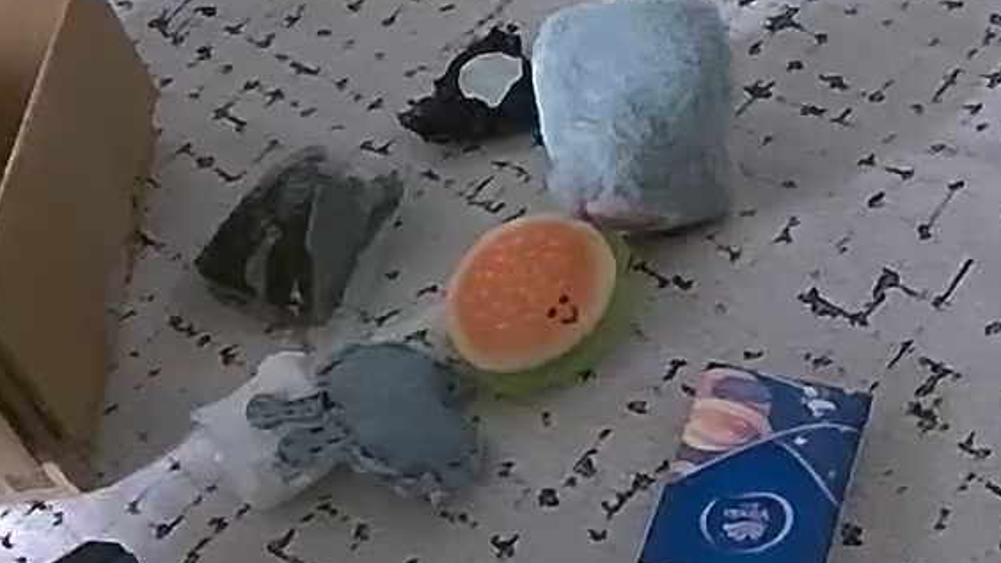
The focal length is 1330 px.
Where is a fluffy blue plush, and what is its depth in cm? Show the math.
Pixel: (634, 87)
Edges: (541, 113), (731, 110)
Span in pixels = √((731 - 541)² + (113 - 110)²) = 190 px
Actual span ≈ 6.2 cm
Distance = focal length · actual span / span in pixels = 1330 · 6.2 / 190 = 43.4 cm
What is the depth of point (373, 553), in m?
0.395
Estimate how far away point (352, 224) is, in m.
0.473
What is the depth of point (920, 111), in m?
0.491
